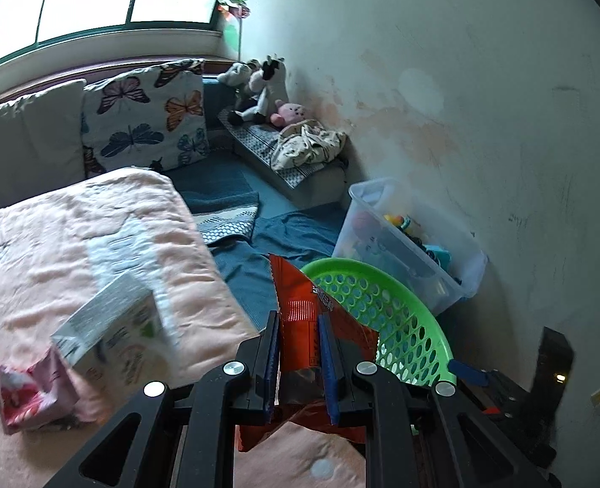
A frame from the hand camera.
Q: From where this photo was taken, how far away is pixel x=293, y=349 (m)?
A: Roughly 0.104 meters from the viewpoint.
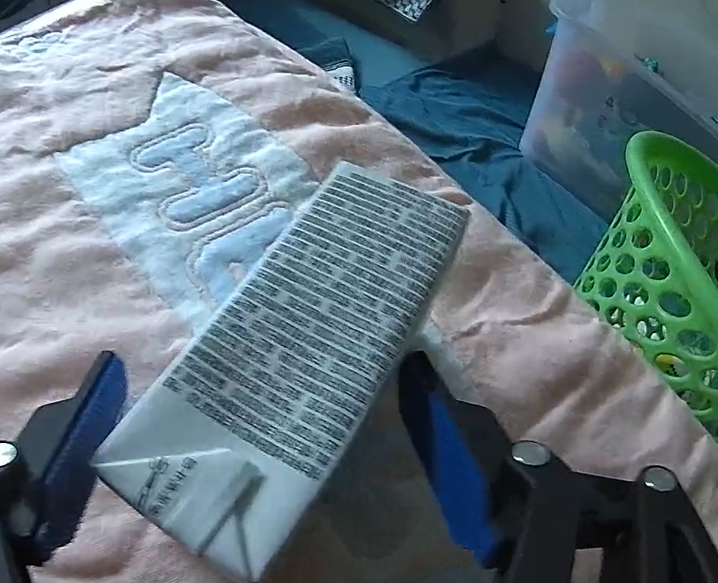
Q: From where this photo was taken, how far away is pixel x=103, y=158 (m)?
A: Roughly 0.201 meters from the viewpoint.
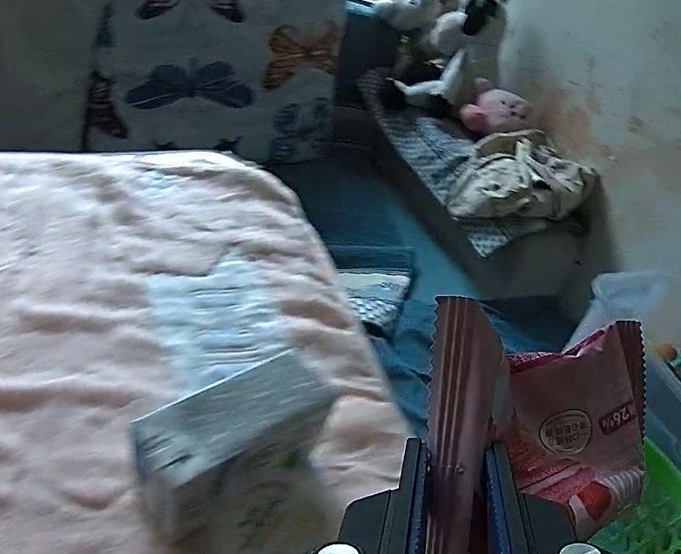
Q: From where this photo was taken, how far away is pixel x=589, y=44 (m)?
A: Roughly 1.040 meters from the viewpoint.
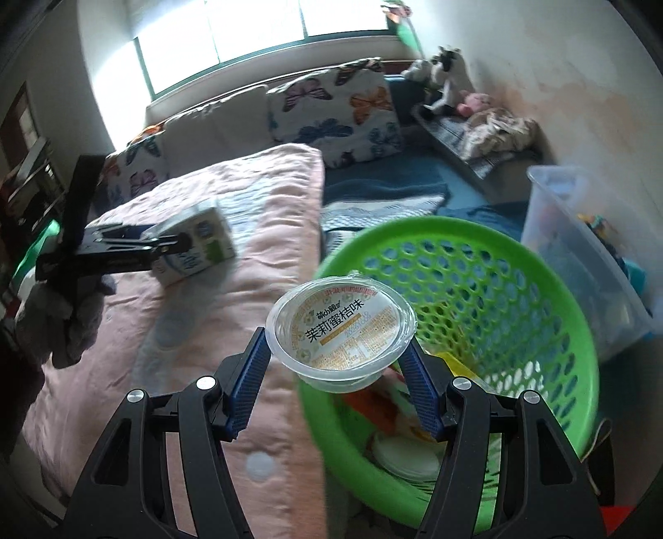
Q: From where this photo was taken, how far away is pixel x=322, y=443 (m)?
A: Roughly 0.109 meters from the viewpoint.
